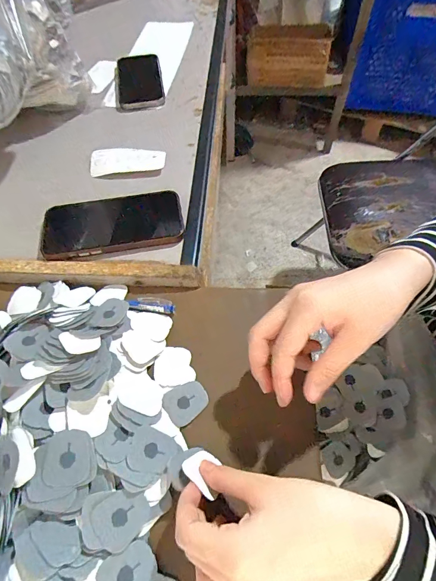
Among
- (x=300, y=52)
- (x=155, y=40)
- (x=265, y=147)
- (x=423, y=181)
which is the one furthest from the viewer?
(x=265, y=147)

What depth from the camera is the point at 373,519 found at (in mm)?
216

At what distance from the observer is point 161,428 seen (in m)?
0.303

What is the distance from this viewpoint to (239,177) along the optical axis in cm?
156.2

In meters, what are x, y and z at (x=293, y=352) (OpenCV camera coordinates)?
(0.056, 0.046, 0.258)

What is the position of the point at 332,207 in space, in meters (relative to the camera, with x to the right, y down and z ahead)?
(0.301, -0.218, 0.908)

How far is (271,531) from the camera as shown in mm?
211

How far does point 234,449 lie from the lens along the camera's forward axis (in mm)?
290

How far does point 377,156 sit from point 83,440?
1763 millimetres

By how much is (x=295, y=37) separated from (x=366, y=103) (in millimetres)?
428

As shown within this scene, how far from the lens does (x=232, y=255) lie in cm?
131.0

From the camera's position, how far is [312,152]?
1627mm

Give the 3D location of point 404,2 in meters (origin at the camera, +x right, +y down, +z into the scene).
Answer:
(0.622, -0.964, 1.154)

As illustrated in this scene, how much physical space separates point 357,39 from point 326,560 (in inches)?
58.87

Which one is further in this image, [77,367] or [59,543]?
[77,367]

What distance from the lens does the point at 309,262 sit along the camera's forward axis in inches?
51.01

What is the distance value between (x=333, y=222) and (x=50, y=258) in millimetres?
705

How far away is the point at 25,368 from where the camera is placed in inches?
11.87

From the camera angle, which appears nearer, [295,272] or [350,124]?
[295,272]

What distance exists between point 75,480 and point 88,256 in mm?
227

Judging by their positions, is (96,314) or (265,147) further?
(265,147)

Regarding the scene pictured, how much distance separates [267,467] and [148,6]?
0.977 meters

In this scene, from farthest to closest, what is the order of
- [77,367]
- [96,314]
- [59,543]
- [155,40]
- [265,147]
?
[265,147]
[155,40]
[96,314]
[77,367]
[59,543]
